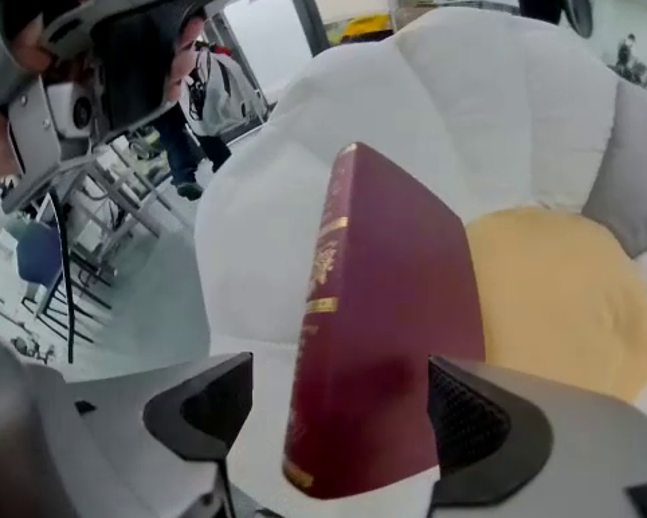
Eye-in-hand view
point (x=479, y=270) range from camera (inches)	8.6
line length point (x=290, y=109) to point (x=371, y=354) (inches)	11.4
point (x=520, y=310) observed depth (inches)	6.9
